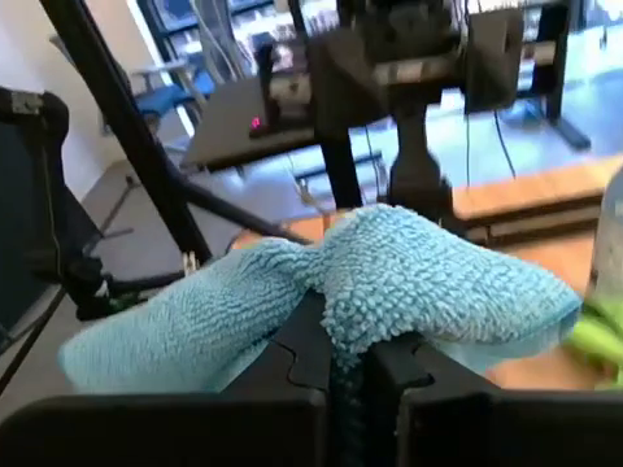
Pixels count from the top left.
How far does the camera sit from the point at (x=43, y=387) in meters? around 1.81 m
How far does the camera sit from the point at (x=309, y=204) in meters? around 2.48 m
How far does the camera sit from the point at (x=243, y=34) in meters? around 3.07 m
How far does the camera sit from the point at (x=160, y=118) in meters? around 2.93 m
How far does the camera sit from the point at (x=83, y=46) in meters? around 0.48 m
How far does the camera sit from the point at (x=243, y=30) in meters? around 3.06 m
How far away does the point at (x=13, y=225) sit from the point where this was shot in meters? around 2.22 m
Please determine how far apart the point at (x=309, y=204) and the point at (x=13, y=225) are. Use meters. around 1.63 m
